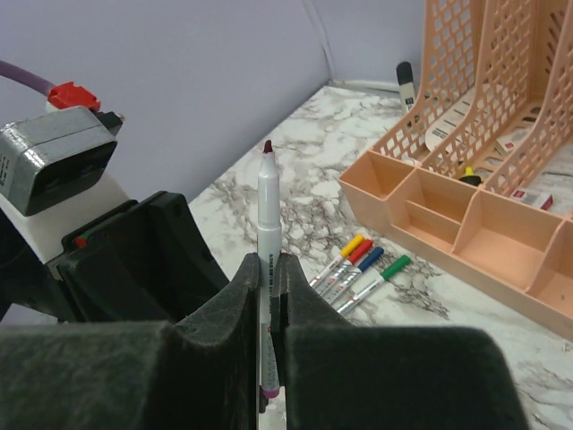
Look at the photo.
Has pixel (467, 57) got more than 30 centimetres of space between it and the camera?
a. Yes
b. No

a. Yes

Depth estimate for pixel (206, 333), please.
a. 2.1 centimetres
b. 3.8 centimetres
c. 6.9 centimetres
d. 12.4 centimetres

c. 6.9 centimetres

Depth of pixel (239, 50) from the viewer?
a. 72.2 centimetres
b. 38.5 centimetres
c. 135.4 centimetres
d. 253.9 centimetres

a. 72.2 centimetres

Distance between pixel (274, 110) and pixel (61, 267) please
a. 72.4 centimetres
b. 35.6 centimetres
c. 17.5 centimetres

a. 72.4 centimetres

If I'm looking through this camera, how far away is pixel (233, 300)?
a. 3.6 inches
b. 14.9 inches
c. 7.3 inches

a. 3.6 inches

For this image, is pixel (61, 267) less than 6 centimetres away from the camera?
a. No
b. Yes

a. No

